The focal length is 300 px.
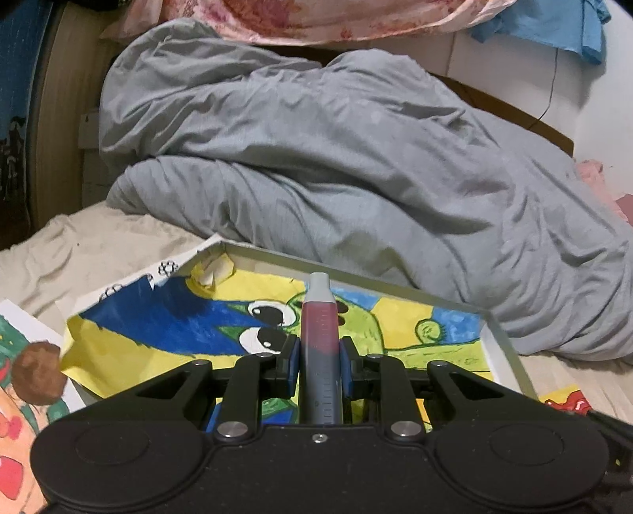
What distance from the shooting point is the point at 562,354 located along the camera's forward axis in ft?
0.962

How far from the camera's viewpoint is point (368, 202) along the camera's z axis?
35.5 cm

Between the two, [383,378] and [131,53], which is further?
[131,53]

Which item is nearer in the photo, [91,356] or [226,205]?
[91,356]

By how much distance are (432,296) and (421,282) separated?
0.069 feet

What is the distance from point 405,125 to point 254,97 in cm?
23.3

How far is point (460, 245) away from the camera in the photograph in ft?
1.124

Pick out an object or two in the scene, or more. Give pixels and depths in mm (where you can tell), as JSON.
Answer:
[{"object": "pale rounded cap", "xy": [320, 288], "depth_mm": 175}, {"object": "green cartoon drawing", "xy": [455, 356]}]

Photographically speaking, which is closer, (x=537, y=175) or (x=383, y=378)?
(x=383, y=378)

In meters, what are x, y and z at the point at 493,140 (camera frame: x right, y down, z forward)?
(0.381, -0.292, 0.526)

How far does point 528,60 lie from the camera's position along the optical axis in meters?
0.771

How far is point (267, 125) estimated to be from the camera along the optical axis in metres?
0.387

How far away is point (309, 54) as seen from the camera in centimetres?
79.7

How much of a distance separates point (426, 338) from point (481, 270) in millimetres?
111

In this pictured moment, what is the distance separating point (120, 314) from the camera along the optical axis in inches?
7.13

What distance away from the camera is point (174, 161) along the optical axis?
422 millimetres

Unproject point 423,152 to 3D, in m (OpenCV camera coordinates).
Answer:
(0.140, -0.166, 0.368)

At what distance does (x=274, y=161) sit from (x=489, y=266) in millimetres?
317
